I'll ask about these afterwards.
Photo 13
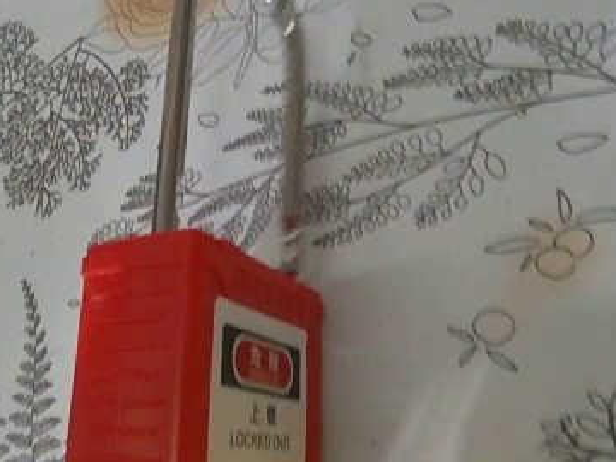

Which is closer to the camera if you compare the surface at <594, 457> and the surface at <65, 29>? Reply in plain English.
The nearer one is the surface at <594, 457>.
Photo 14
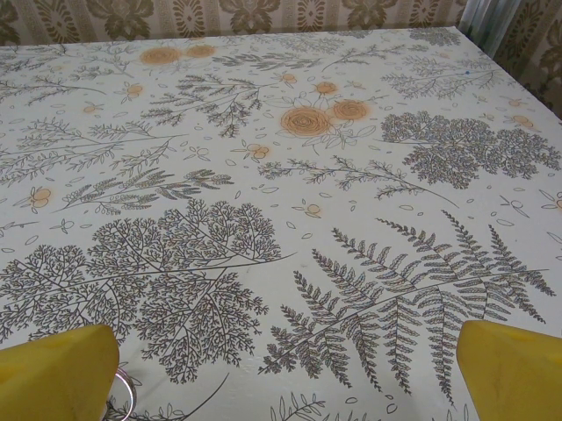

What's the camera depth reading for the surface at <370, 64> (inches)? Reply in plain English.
About 13.5in from the camera.
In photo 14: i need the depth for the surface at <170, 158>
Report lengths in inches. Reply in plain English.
Estimated at 9.6in.
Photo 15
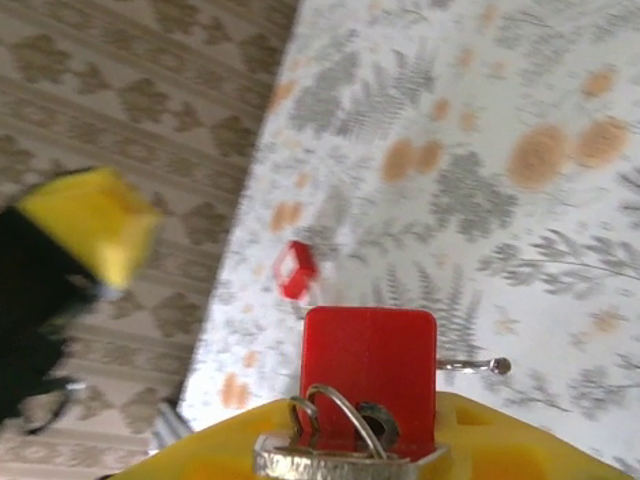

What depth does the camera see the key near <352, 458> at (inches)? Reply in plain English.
Roughly 2.4in from the viewpoint.
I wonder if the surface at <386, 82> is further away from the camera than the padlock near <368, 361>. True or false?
True
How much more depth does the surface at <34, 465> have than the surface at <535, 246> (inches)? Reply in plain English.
The surface at <34, 465> is farther by 16.7in.
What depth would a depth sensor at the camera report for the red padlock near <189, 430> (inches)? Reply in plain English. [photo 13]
3.0in or so.
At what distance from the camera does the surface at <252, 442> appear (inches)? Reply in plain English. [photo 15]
Depth: 3.0in.
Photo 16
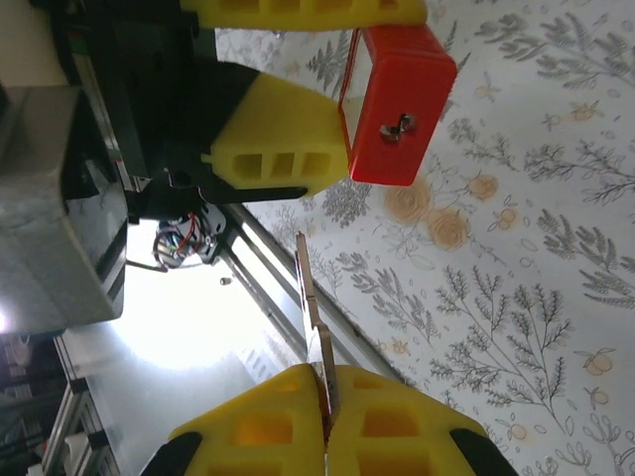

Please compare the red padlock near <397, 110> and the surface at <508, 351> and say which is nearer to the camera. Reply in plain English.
I'd say the red padlock near <397, 110>.
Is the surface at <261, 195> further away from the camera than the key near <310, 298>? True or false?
True
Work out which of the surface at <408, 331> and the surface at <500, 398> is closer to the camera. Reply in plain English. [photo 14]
The nearer one is the surface at <500, 398>.
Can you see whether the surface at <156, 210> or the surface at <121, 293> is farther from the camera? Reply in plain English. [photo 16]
The surface at <156, 210> lies farther out.
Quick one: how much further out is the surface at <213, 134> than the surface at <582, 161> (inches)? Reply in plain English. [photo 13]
The surface at <213, 134> is farther by 1.3in.
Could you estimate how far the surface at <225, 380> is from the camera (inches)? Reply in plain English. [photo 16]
The surface at <225, 380> sits about 17.7in away.
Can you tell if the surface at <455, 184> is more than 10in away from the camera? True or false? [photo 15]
True
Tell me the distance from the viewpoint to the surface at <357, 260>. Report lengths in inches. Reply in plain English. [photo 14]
Roughly 7.5in.
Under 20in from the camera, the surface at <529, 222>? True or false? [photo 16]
True
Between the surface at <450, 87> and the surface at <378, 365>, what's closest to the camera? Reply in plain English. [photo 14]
That would be the surface at <378, 365>.
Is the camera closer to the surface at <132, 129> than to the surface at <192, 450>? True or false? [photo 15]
False
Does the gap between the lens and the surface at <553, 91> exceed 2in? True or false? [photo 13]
True
